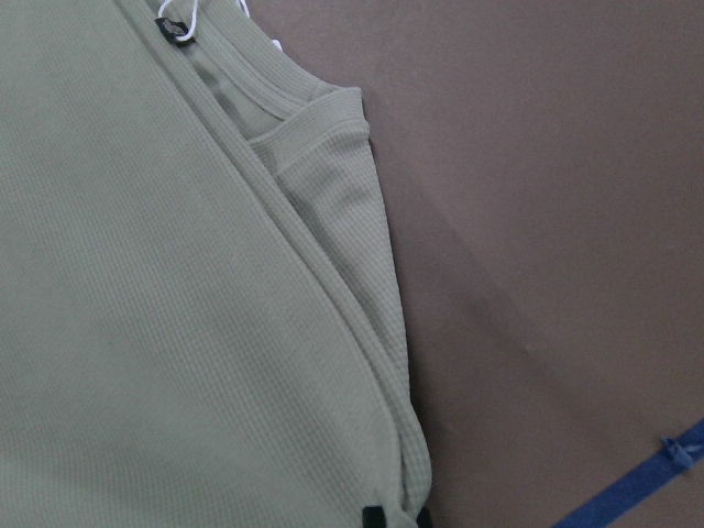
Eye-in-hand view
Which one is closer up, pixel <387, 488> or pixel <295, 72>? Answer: pixel <387, 488>
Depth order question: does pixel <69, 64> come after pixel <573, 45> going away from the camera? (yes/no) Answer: Yes
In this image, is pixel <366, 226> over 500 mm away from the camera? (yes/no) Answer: No
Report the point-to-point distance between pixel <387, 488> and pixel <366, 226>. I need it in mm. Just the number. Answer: 100
